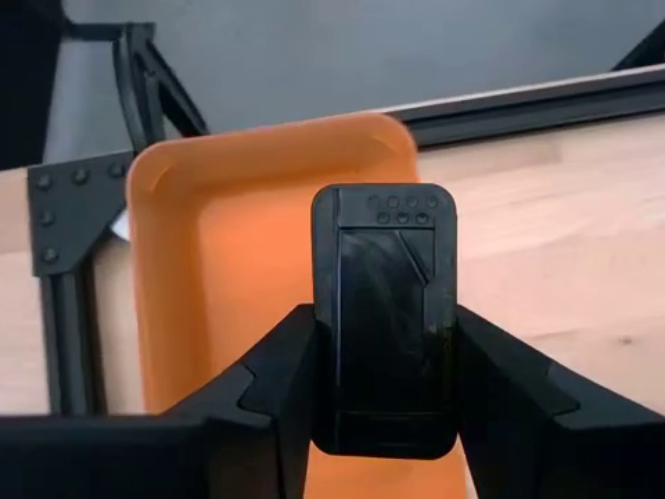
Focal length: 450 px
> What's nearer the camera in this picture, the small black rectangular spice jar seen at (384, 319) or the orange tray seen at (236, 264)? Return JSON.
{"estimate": "small black rectangular spice jar"}
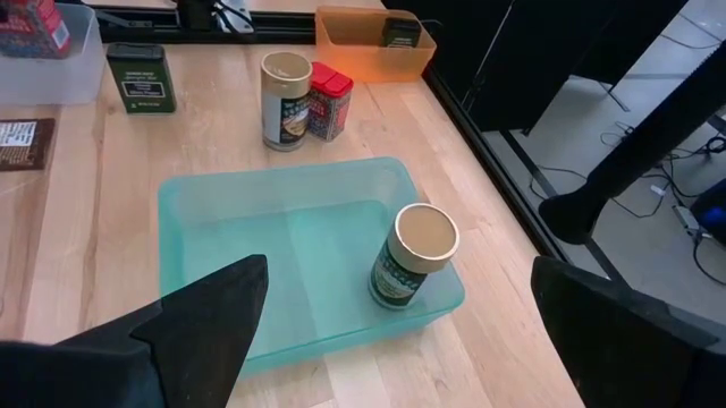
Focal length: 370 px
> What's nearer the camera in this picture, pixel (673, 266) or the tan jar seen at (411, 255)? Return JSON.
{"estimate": "tan jar seen at (411, 255)"}
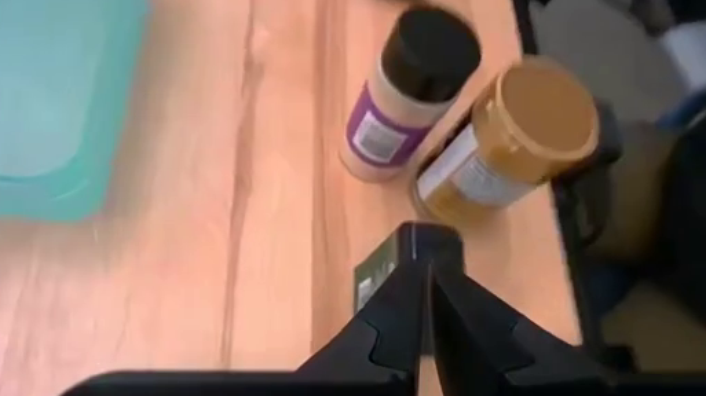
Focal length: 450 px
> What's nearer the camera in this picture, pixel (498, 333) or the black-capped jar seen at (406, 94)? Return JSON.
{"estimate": "pixel (498, 333)"}
